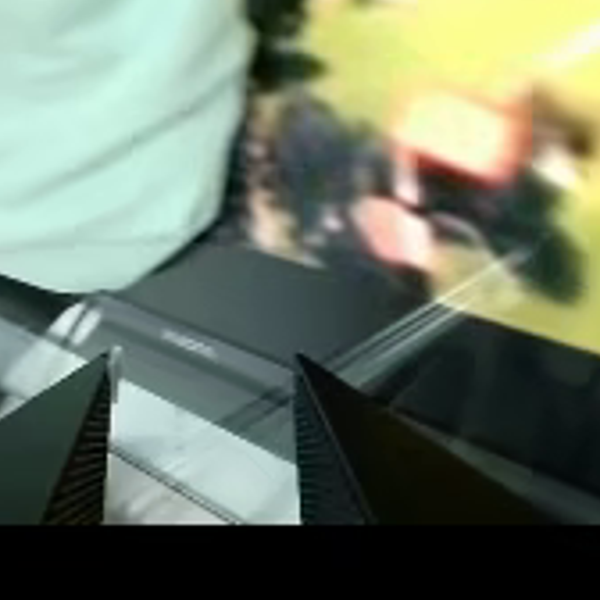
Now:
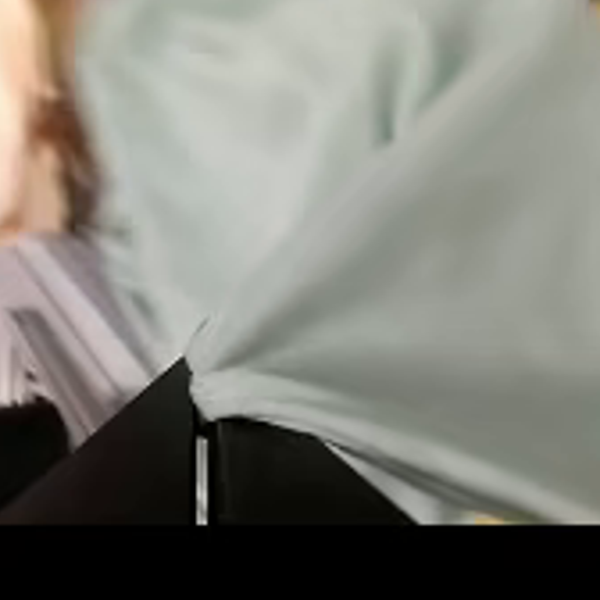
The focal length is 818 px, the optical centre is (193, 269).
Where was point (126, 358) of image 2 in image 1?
out of view
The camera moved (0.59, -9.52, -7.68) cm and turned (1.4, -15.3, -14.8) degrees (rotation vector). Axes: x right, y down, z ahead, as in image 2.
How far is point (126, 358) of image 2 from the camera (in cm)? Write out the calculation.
Same point in image 1: out of view, so can't triangulate
Depth by eye: about 65.8 cm
